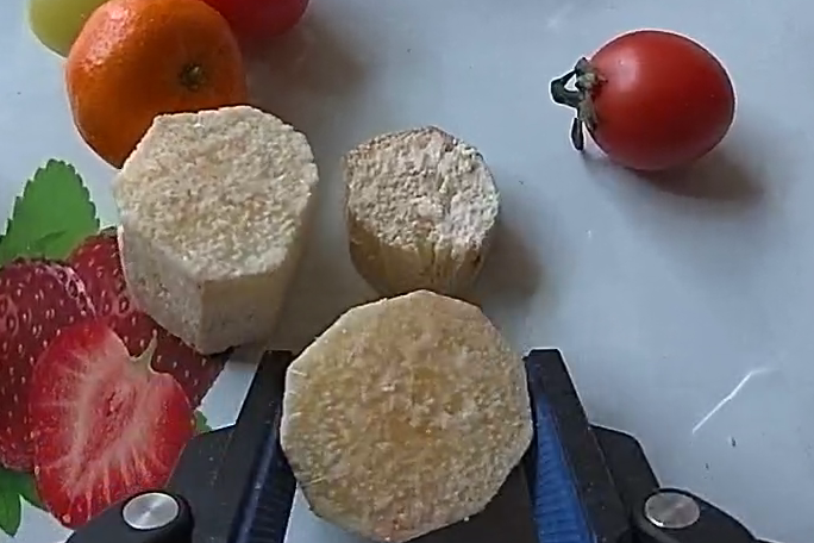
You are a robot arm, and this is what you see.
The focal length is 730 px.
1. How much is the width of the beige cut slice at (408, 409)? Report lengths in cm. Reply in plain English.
I'd estimate 3.6 cm.
